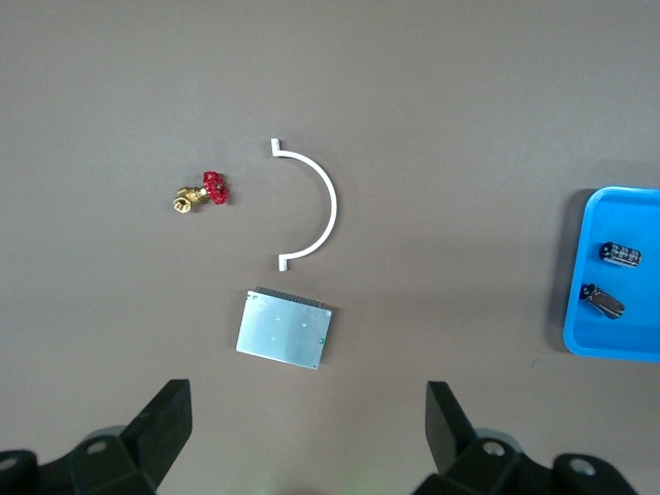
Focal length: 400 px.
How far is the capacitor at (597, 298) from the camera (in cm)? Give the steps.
Real size ≈ 7.0 cm
Edges: (581, 288), (622, 314)
Size in the image = √((622 - 581)² + (314 - 288)²) = 49 px
Distance from the camera = focal length × real size / size in the image = 400 × 7.0 / 49 = 57.1 cm
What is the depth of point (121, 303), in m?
0.65
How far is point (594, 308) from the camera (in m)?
0.63
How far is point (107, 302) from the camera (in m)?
0.65
